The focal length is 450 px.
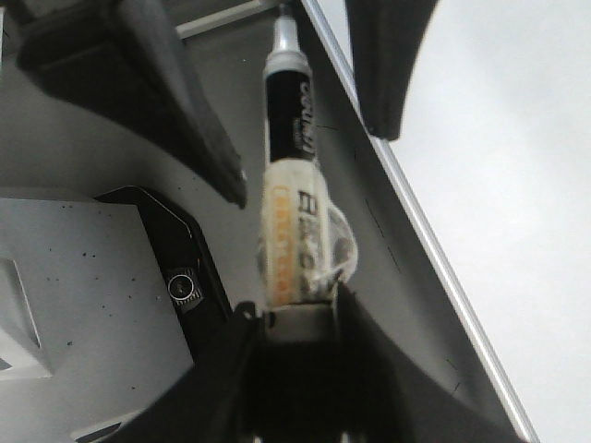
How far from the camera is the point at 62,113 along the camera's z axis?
3.706 feet

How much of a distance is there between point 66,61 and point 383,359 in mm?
93

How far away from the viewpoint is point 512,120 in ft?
1.167

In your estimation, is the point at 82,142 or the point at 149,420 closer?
the point at 149,420

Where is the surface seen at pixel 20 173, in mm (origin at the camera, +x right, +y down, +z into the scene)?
(-647, -90, 1092)

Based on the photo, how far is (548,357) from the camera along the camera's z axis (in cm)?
37.3

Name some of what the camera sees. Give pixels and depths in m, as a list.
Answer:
- marker (291, 185): 0.123 m

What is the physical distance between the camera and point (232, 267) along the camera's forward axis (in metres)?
1.098

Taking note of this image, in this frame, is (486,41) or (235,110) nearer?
(486,41)

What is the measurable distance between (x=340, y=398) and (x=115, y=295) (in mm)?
677

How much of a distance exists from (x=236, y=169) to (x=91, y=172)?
107.4 cm

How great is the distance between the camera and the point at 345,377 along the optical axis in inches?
3.05

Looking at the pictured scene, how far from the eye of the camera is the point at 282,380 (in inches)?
3.41

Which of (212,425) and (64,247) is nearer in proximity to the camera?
(212,425)

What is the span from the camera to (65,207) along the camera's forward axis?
0.656m

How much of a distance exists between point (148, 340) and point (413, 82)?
0.553 metres

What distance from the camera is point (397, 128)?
0.145 m

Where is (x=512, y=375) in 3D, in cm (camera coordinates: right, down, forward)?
(19.2, 14.4, 40.1)
